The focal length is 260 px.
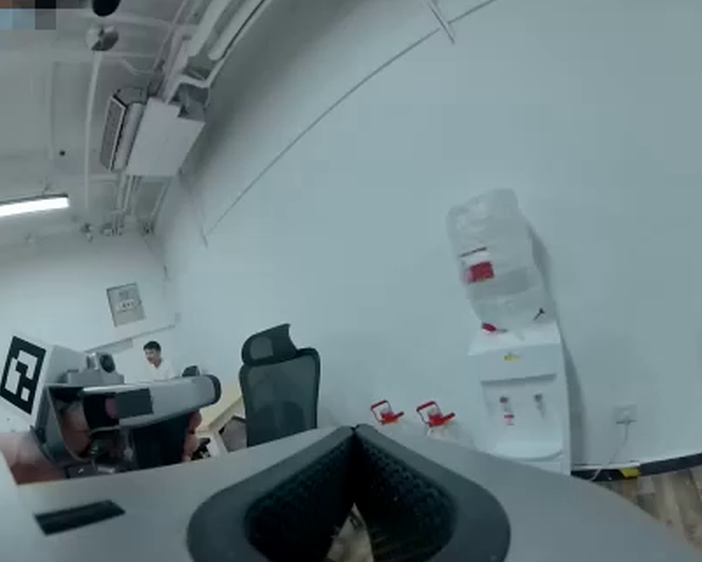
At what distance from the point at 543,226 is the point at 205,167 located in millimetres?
2715

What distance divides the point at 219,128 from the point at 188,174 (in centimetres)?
82.2

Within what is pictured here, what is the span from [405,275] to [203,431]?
4.033ft

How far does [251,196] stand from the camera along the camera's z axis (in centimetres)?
189.2

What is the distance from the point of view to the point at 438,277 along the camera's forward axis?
113.5 centimetres

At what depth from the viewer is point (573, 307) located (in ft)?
2.638

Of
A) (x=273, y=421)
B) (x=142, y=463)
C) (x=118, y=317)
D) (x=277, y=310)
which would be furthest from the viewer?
(x=118, y=317)

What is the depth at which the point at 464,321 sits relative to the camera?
1.082 meters

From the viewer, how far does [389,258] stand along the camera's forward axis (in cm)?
127.5

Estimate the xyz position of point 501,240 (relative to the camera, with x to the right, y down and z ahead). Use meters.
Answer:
(0.457, -0.127, 0.739)

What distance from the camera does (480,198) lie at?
760 mm

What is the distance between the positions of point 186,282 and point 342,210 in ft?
8.712

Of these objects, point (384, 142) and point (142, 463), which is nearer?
point (142, 463)

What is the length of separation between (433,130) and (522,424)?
1207 mm

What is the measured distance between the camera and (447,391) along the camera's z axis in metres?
1.166

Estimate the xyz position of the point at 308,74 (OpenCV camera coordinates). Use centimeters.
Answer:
(-25.9, -126.3, 139.2)

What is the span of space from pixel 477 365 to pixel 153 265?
14.297 feet

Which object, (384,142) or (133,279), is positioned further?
(133,279)

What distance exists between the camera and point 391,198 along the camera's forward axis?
4.005ft

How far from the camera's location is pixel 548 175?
31.72 inches

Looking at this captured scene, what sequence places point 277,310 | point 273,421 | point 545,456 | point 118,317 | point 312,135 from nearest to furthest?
point 545,456 < point 273,421 < point 312,135 < point 277,310 < point 118,317

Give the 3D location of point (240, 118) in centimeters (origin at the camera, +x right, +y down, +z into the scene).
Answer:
(-87.2, -129.8, 185.2)
